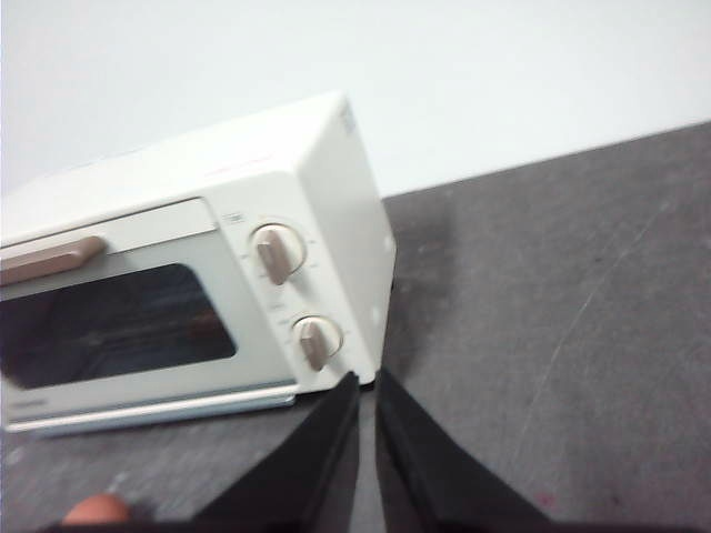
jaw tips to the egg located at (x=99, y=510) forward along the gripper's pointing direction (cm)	14.8
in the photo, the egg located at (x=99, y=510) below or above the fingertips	below
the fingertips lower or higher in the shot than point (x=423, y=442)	higher
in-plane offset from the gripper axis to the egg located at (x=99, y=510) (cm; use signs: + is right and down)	[-17.6, 20.0]
